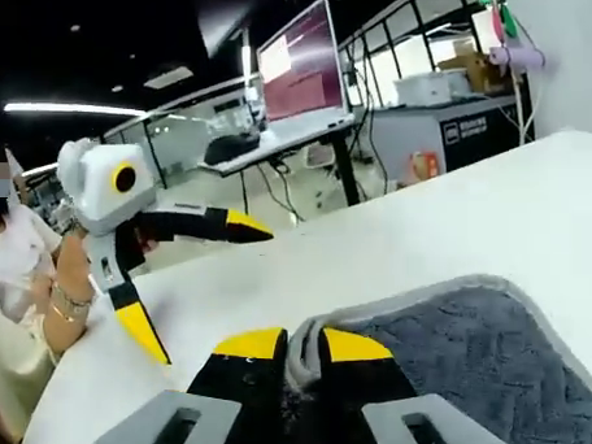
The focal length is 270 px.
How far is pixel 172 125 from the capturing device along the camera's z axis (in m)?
5.33

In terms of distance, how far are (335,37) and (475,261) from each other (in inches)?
16.88

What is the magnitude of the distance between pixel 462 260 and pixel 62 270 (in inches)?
16.46

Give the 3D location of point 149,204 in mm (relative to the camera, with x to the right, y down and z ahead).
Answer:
(-143, -15, 242)

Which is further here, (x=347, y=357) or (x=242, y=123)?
(x=242, y=123)

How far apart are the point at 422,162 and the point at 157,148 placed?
550.3 cm

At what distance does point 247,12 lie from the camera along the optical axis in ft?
1.59

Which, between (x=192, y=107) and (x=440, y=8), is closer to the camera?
(x=440, y=8)

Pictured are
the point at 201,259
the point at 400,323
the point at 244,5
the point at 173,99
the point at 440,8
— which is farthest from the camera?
the point at 173,99

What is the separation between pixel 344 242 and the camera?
1.098 ft

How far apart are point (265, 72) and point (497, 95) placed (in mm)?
2093

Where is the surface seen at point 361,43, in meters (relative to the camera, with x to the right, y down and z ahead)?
(1.418, -3.805, 4.880)

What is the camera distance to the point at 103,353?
22.7 cm

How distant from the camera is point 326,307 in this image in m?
0.24

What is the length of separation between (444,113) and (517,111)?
0.88m

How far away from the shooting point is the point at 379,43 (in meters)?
4.35

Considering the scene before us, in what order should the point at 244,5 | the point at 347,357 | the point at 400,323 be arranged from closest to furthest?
the point at 347,357 → the point at 400,323 → the point at 244,5

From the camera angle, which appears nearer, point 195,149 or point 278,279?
point 278,279

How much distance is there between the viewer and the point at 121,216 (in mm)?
206

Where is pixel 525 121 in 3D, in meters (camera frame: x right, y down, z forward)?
(1.869, -0.779, 1.542)

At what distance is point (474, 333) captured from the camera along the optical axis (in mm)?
117

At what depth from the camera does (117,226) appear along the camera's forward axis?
21.0 cm

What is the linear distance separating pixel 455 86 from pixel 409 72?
8.751 feet
